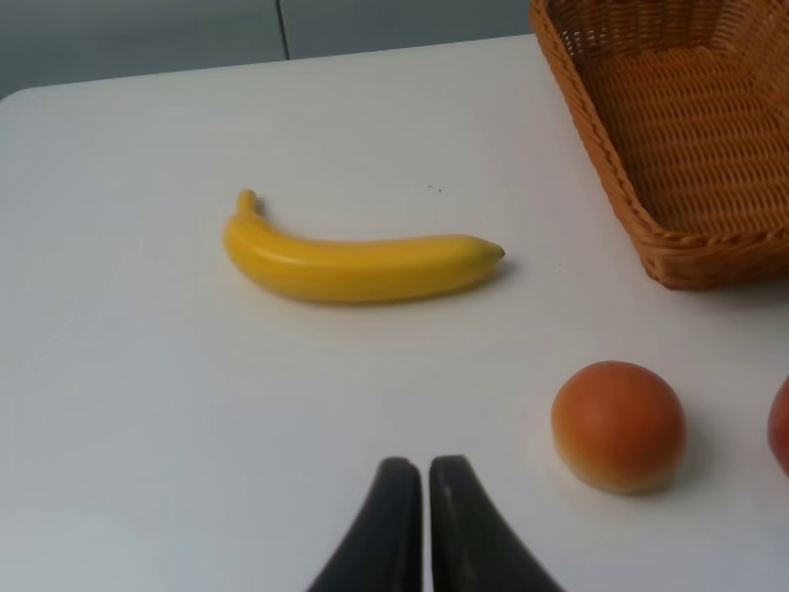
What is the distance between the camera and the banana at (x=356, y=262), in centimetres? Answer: 45.6cm
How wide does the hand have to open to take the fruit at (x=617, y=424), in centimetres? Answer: 6.5cm
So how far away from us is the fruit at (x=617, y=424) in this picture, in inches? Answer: 14.5in
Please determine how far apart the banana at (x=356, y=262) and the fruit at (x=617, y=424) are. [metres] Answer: 0.180m
